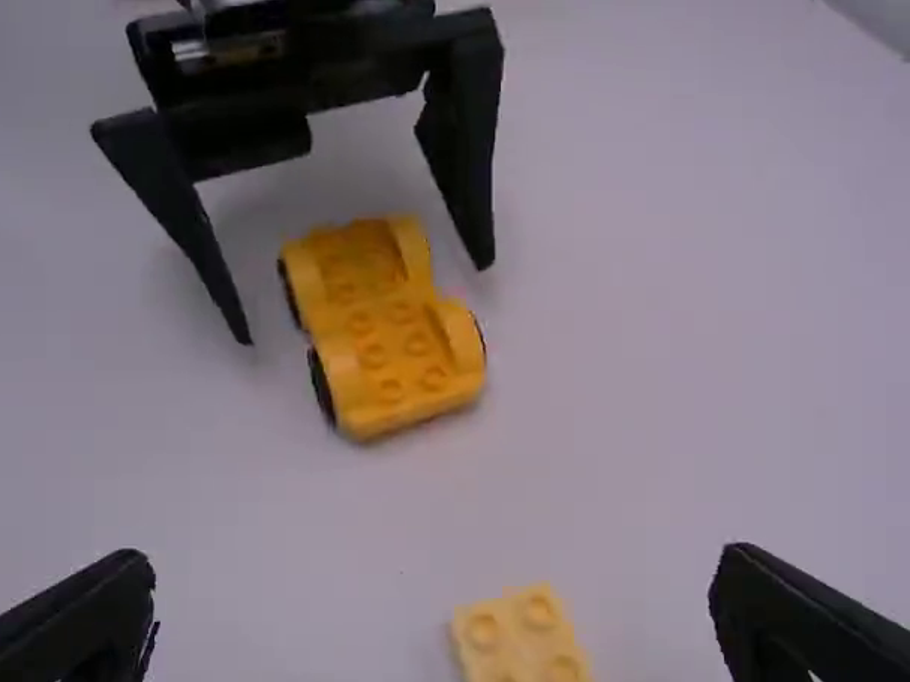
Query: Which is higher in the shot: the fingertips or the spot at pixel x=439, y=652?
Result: The fingertips
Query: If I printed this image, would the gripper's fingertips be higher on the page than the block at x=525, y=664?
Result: Yes
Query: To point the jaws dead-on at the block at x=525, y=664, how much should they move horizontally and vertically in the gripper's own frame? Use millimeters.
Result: Right 24 mm / down 67 mm
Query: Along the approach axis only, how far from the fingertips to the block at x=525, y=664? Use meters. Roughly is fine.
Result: 0.04 m
